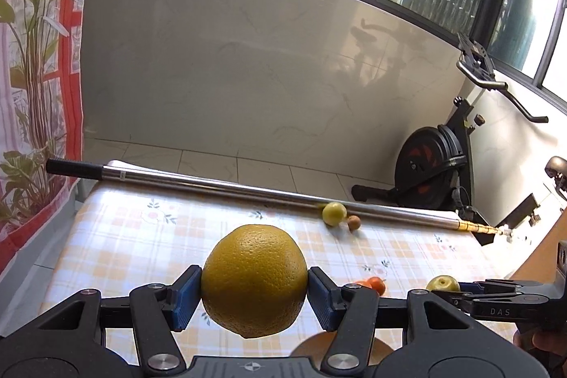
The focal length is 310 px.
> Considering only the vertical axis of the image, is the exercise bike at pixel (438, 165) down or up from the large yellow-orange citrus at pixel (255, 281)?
up
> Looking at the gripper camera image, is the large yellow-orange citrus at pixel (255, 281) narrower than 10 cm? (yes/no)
yes
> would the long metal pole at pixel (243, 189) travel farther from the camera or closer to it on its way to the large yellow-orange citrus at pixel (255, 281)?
closer
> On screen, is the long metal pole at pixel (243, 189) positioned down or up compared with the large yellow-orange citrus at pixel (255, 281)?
up
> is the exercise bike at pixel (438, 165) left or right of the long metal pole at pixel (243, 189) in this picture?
right
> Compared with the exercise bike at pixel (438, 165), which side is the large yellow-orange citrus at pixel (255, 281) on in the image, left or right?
left
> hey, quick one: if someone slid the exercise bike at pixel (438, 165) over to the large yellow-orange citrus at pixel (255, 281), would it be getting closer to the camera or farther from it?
closer
